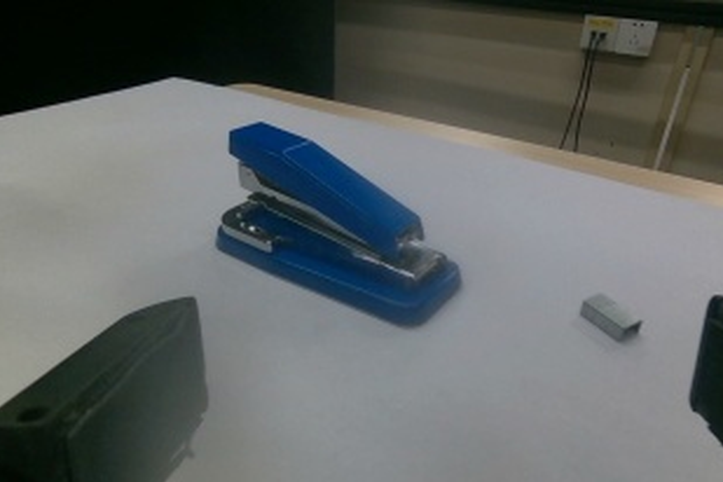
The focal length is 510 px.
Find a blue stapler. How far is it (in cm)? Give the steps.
Position in the image: (317, 228)
Edge pixels: (311, 289), (358, 174)
Size in pixels = sqrt((358 - 311)**2 + (289 - 174)**2) = 124 px
True size ~ 6.0 cm
Distance = focal length * true size / size in pixels = 510 * 6.0 / 124 = 24.7 cm
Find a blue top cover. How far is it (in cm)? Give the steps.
Position in the image: (310, 176)
Edge pixels: (311, 207), (339, 162)
Size in pixels = sqrt((339 - 311)**2 + (207 - 162)**2) = 53 px
True size ~ 2.7 cm
Distance = focal length * true size / size in pixels = 510 * 2.7 / 53 = 26.0 cm
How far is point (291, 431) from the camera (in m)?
0.178
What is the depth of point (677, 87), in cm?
125.5
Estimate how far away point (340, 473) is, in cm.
16.5
